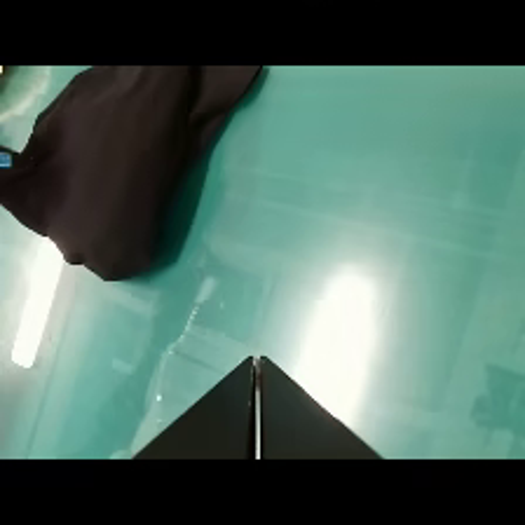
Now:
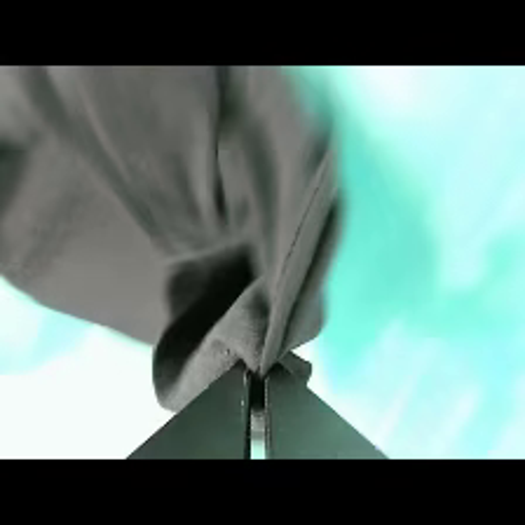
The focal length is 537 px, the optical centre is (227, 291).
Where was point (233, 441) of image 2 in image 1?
on the gripper
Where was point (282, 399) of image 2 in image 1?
on the gripper
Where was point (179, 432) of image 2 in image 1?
on the gripper
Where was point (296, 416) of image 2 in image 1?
on the gripper
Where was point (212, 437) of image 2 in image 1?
on the gripper
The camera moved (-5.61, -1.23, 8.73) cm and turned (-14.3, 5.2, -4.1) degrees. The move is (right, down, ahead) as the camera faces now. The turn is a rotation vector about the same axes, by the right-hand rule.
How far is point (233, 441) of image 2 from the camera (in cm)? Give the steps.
Same point in image 1: it moves with the camera, so can't triangulate
Depth by eye ≈ 11.1 cm
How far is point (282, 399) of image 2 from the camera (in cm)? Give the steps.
Same point in image 1: it moves with the camera, so can't triangulate
Depth by eye ≈ 13.5 cm
